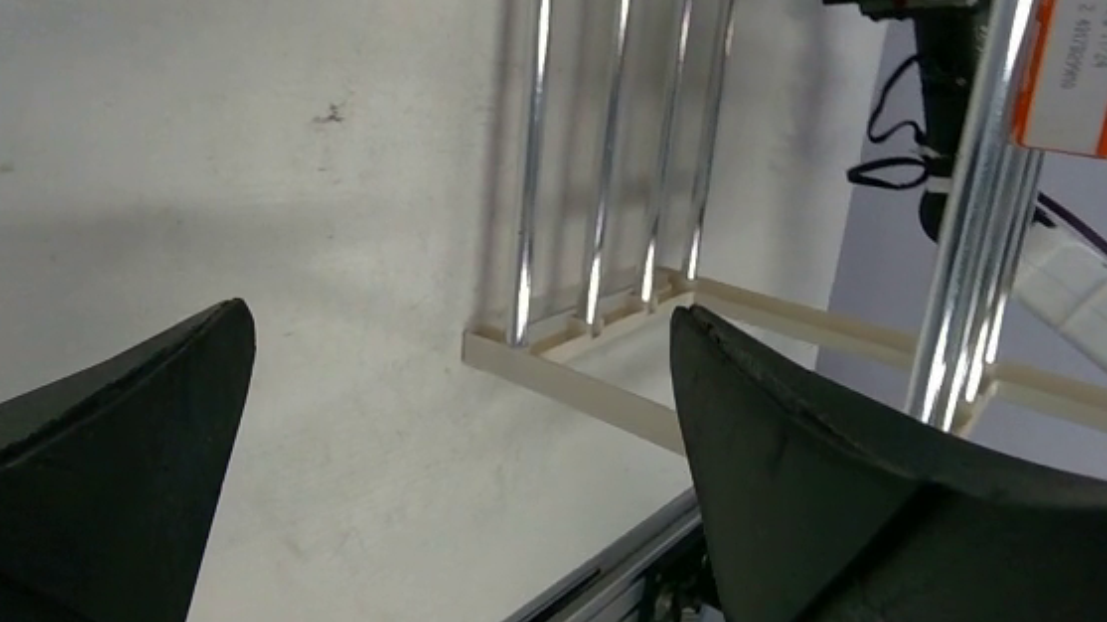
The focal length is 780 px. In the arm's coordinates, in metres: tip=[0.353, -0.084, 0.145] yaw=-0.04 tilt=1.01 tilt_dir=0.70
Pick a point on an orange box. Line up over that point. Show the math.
Orange box: at (1082, 0)
Going straight down, the gripper lands at: (141, 201)
Offset right in the image: about 0.172 m
Offset up in the image: about 0.060 m
Image right, in the arm's axes = (cos(yaw), sin(yaw)) = (cos(-0.04), sin(-0.04)) = (0.999, -0.040)
Image up, in the arm's axes = (-sin(yaw), cos(yaw)) = (0.040, 0.999)
Move = offset right * image right + offset up * image up = 0.172 * (0.999, -0.040) + 0.060 * (0.040, 0.999) = (0.174, 0.053) m
New position = tip + move = (0.353, -0.084) + (0.174, 0.053) = (0.527, -0.031) m
Distance to move = sqrt(0.174^2 + 0.053^2) = 0.182 m
Lined up already (within 0.02 m)? 0.182 >= 0.02, so no
